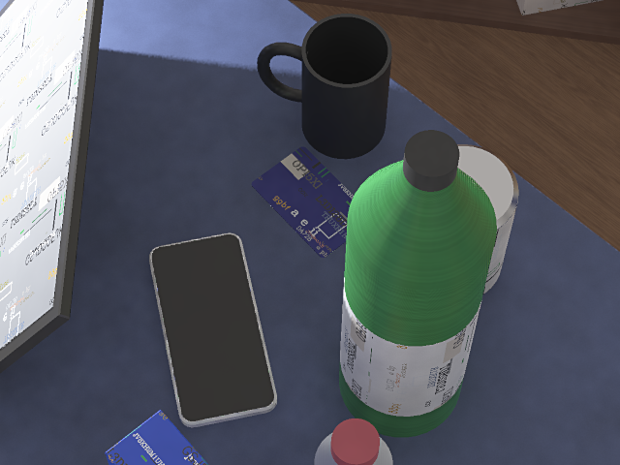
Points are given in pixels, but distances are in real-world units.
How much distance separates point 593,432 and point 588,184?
1.025 metres

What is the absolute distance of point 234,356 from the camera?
1108 millimetres

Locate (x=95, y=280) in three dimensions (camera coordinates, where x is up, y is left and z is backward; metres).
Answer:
(-0.036, 0.160, -1.147)

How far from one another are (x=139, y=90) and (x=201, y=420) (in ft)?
0.954

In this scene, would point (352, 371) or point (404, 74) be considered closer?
point (352, 371)

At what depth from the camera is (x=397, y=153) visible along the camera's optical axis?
1.201m

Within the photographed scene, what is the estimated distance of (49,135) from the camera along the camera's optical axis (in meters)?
1.035

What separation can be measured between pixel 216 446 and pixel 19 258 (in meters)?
0.196

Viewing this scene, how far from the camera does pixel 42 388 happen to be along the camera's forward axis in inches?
43.49

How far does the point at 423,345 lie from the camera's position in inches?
37.46

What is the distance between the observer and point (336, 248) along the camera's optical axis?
1.160 metres

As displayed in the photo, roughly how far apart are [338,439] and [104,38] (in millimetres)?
458

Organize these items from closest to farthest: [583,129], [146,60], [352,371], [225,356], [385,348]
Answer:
[385,348] < [352,371] < [225,356] < [146,60] < [583,129]

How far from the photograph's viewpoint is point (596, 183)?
6.824 ft

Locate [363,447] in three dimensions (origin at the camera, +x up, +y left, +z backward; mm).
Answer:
(-132, -33, -944)

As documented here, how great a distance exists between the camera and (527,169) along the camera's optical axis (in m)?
2.090

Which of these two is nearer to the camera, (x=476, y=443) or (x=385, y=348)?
(x=385, y=348)

